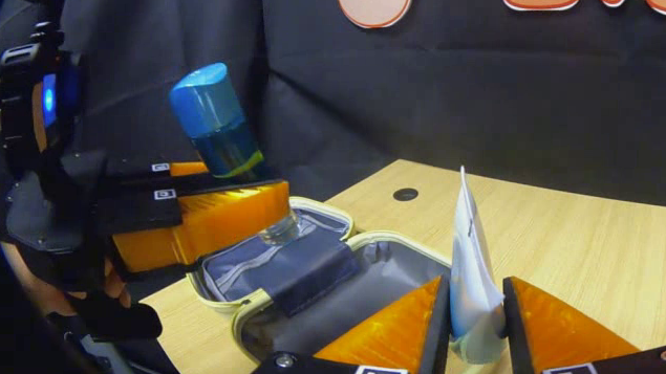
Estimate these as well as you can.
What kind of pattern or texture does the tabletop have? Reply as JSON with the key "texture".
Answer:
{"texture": "light wood grain"}
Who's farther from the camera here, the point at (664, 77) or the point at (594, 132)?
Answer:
the point at (594, 132)
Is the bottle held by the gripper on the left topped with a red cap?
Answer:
No, its cap is blue.
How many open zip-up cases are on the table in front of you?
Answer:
One
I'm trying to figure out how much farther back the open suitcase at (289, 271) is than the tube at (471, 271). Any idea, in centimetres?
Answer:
around 34.4 cm
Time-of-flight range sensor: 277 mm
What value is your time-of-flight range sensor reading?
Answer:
277 mm
